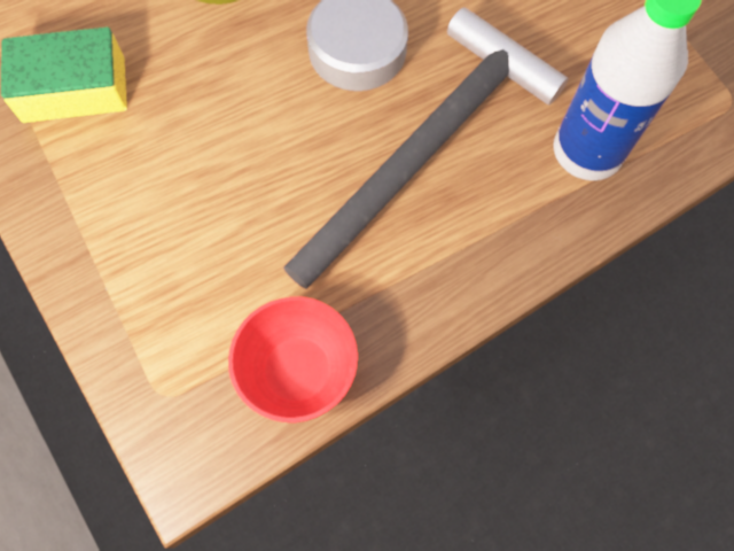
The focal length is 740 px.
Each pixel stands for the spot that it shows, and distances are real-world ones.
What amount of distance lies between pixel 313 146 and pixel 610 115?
0.781 ft

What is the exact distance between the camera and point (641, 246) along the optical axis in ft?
4.560

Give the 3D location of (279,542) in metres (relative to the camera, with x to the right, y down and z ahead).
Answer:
(-0.143, 0.434, 1.202)

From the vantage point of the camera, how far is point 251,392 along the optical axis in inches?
20.60

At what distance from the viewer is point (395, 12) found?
62.0 centimetres

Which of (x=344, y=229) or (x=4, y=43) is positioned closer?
(x=344, y=229)

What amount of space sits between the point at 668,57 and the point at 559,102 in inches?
6.47

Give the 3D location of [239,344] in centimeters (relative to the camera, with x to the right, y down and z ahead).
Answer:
(-9.0, 4.9, 52.3)

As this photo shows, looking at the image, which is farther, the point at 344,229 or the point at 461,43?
the point at 461,43

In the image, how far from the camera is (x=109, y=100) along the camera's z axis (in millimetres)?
606

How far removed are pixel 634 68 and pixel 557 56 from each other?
0.180 m

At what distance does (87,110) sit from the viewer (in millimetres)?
615

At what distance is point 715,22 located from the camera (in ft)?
2.182

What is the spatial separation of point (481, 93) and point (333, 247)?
7.25 inches

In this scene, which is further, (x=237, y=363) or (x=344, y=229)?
(x=344, y=229)

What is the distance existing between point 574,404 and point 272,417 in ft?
2.969

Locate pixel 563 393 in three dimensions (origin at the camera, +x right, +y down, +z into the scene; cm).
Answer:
(34.8, 20.8, 129.0)

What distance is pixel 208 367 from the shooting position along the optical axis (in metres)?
0.548

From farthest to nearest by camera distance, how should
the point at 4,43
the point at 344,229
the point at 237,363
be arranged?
the point at 4,43 > the point at 344,229 > the point at 237,363

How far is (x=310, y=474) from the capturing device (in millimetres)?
1239

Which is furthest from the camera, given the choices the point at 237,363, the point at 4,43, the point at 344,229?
the point at 4,43

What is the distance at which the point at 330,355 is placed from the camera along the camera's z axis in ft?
1.787

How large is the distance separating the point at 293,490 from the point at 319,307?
0.785 meters
